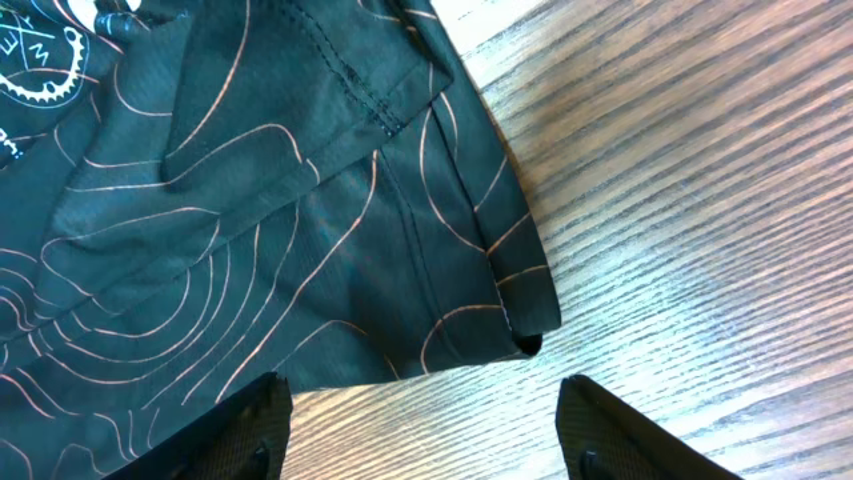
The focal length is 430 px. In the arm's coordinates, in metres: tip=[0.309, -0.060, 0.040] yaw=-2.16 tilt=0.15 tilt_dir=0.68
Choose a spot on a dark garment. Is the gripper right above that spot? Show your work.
Dark garment: pixel (264, 215)
Where the gripper would land: (443, 298)
Gap right in the picture ≈ -0.058 m
Gap up in the picture ≈ 0.022 m
Picture right, in the arm's axes = (cos(yaw), sin(yaw)) = (cos(-2.16), sin(-2.16)) = (-0.556, -0.831)
Picture up, in the arm's axes = (-sin(yaw), cos(yaw)) = (0.831, -0.556)
Move = gap right × picture right + gap up × picture up = -0.058 × (-0.556, -0.831) + 0.022 × (0.831, -0.556) = (0.051, 0.036) m
New position = tip + move = (0.309, -0.060) + (0.051, 0.036) = (0.360, -0.024) m
Length of the move = √(0.051² + 0.036²) = 0.062 m
Lined up (within 0.02 m)? 0.062 ≥ 0.02, so no
